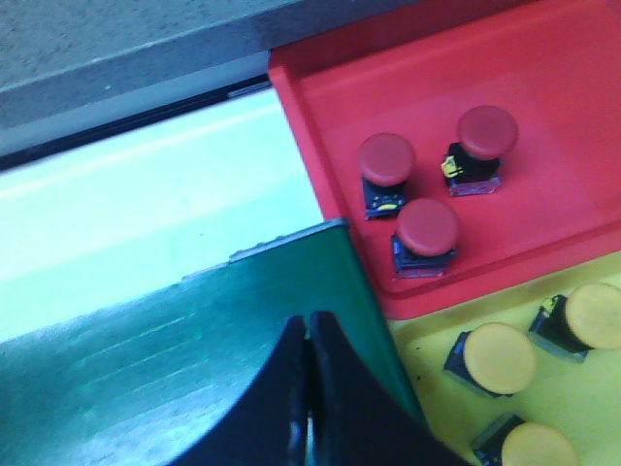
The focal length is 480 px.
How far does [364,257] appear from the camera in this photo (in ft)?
1.20

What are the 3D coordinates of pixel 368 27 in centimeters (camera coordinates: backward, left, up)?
(-40.4, -5.1, 16.3)

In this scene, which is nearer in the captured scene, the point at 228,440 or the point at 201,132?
the point at 228,440

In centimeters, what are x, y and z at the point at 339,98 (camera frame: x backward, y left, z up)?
(-42.2, -2.8, 10.9)

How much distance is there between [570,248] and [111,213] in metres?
0.35

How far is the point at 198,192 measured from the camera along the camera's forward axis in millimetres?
402

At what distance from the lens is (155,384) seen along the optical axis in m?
0.28

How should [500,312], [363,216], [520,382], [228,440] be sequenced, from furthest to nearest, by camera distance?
[363,216], [500,312], [520,382], [228,440]

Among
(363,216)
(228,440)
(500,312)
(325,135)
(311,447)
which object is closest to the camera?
(228,440)

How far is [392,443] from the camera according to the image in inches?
2.56

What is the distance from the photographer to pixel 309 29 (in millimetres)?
374

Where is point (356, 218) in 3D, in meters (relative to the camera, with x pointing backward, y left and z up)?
(-0.379, -0.039, 0.002)

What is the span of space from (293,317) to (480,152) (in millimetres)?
240

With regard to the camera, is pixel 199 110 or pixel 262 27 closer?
pixel 262 27

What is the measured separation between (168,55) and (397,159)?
185 mm

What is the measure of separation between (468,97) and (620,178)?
13.2cm

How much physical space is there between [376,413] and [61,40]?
1.213 ft

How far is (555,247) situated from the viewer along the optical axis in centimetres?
34.0

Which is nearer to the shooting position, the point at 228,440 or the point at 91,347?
the point at 228,440

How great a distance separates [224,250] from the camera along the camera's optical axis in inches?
15.06

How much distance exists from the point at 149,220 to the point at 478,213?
26.4 cm

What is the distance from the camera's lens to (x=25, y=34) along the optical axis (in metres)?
0.35

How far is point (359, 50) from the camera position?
0.42 m
